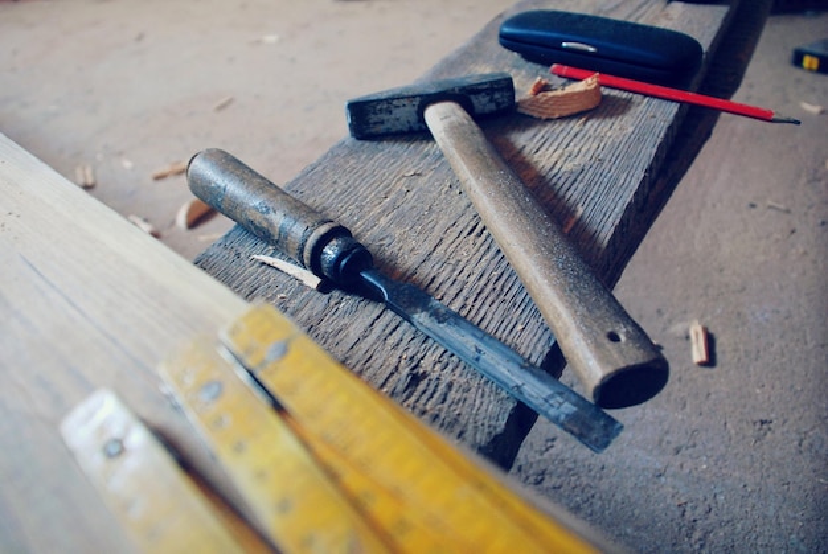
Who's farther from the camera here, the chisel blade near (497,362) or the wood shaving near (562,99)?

the wood shaving

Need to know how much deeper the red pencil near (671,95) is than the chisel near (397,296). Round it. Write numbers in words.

fifteen centimetres

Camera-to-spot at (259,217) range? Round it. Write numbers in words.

forty-one centimetres

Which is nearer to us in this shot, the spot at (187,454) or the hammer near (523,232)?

the spot at (187,454)

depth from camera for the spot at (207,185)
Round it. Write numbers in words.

forty-three centimetres

